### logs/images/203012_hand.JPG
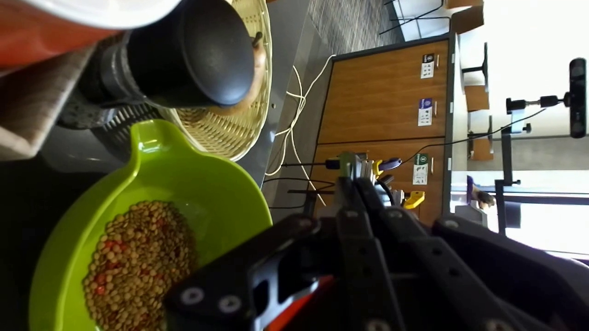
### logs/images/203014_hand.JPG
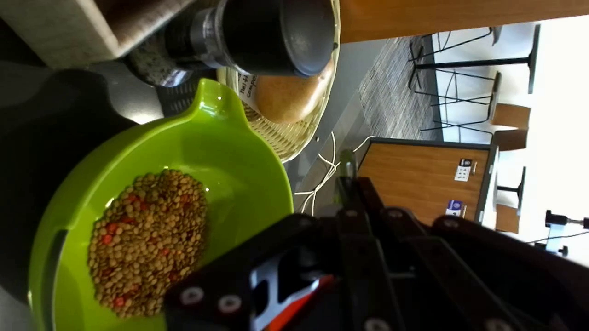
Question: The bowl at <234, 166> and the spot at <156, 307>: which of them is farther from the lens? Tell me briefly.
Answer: The bowl at <234, 166>.

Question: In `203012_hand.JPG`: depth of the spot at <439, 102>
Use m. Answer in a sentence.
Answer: It's about 2.05 meters away.

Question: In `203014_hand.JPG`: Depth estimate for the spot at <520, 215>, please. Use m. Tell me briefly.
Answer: About 3.88 meters.

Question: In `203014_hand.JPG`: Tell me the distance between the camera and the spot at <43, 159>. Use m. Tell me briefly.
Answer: Depth: 0.22 meters.

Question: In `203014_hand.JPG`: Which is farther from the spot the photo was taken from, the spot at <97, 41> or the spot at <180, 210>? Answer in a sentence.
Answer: That's the spot at <180, 210>.

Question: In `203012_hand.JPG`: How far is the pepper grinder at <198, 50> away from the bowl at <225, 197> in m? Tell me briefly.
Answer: Around 0.17 meters.

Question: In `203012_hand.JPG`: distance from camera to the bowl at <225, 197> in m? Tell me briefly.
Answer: About 0.30 meters.

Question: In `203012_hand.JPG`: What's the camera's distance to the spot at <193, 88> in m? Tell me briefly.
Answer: Roughly 0.17 meters from the viewpoint.

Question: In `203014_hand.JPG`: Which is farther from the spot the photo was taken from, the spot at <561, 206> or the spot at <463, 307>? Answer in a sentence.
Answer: The more distant is the spot at <561, 206>.

